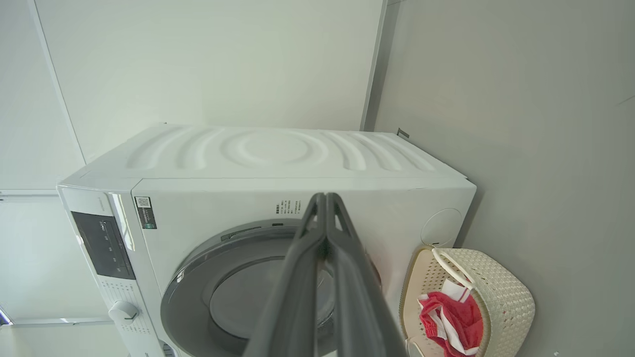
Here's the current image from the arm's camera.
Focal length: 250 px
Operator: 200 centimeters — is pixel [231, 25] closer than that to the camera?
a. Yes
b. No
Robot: a
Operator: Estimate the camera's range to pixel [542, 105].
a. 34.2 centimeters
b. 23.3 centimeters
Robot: a
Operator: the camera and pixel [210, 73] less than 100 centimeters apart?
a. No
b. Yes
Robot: b
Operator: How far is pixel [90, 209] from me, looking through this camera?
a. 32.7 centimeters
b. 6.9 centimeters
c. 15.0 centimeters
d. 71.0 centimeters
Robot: a
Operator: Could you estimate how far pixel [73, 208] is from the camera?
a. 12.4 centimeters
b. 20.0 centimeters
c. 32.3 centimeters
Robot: c
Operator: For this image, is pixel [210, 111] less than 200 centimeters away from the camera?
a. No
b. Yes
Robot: b
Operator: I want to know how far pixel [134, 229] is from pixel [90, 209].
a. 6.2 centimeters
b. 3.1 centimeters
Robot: a
